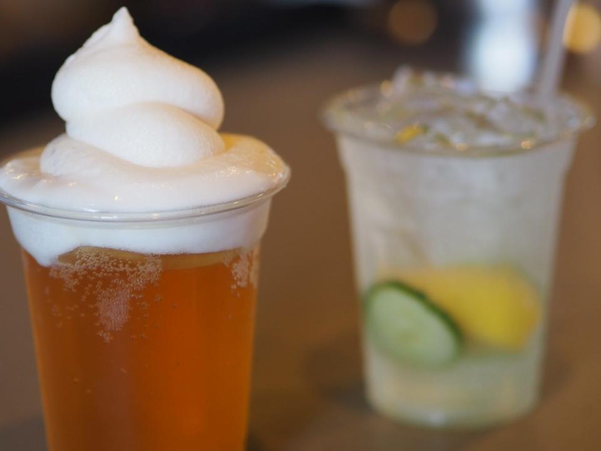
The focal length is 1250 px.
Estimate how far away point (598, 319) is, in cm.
51.4
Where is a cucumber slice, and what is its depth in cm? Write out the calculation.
Location: (410, 325)
Opposite edges: (366, 295), (455, 356)
Apparent span = √((455 − 366)² + (356 − 295)²) = 108 px
Real span ≈ 3.8 cm
Depth = focal length × real span ÷ apparent span = 1250 × 3.8 ÷ 108 = 44.0 cm
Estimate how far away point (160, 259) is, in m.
0.35
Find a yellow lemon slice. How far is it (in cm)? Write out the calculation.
Location: (482, 300)
Opposite edges: (404, 272), (536, 322)
Apparent span = √((536 − 404)² + (322 − 272)²) = 141 px
Real span ≈ 4.9 cm
Depth = focal length × real span ÷ apparent span = 1250 × 4.9 ÷ 141 = 43.4 cm
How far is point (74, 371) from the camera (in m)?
0.36
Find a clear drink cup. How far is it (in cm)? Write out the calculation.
Location: (454, 241)
Opposite edges: (452, 81), (454, 424)
Apparent span = √((454 − 452)² + (424 − 81)²) = 343 px
Real span ≈ 11.9 cm
Depth = focal length × real span ÷ apparent span = 1250 × 11.9 ÷ 343 = 43.4 cm
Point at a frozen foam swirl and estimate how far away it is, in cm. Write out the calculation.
Location: (137, 101)
Opposite edges: (62, 67), (222, 141)
Apparent span = √((222 − 62)² + (141 − 67)²) = 176 px
Real span ≈ 5.1 cm
Depth = focal length × real span ÷ apparent span = 1250 × 5.1 ÷ 176 = 36.2 cm
